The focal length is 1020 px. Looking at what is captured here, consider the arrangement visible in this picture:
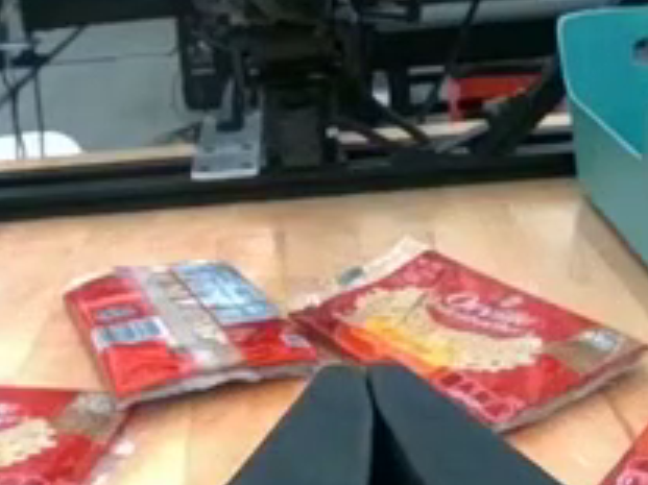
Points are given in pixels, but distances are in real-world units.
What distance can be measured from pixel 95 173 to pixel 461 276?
1.164 ft

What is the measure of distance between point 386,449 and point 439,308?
441 mm

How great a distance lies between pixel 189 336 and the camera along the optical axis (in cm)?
50.7

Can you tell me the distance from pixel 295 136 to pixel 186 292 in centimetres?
22.0

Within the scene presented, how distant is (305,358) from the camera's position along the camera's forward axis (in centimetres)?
48.6

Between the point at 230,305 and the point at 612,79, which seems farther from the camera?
the point at 612,79

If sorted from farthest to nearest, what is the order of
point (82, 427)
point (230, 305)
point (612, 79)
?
1. point (612, 79)
2. point (230, 305)
3. point (82, 427)

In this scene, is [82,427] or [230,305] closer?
[82,427]

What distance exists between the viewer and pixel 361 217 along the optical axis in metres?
0.703

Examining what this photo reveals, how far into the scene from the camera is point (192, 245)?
0.672 meters

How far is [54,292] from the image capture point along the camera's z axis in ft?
2.006

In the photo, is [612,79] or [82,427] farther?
[612,79]

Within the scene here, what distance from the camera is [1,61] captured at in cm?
115.6

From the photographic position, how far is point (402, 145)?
783 mm

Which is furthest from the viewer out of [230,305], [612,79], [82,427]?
[612,79]

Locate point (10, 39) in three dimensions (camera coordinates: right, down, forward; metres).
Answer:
(-0.360, -0.233, 1.150)

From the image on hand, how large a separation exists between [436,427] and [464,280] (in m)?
0.472

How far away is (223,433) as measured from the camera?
450mm

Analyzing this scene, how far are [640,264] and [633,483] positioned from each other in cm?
23.7

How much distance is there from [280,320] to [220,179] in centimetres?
24.1

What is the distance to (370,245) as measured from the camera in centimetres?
65.0

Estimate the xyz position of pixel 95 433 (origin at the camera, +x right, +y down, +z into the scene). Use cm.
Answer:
(-10.0, 8.3, 43.9)

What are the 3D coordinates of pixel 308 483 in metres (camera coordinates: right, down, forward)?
(-0.001, 0.018, 0.078)
